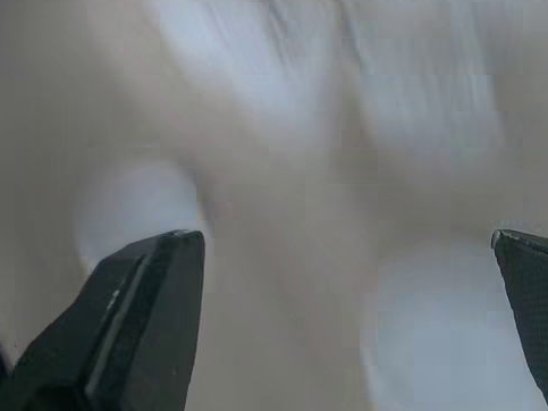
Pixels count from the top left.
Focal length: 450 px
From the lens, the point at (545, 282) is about 78 millimeters away.
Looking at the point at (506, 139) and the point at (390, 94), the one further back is the point at (390, 94).
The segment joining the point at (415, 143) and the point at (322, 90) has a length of 49 millimeters.
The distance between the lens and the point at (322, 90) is 195 millimeters.
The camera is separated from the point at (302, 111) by 196 millimeters.
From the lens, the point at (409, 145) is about 171 millimeters away.
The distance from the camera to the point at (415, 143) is 170 millimeters.
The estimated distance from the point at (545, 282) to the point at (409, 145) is 100 millimeters.
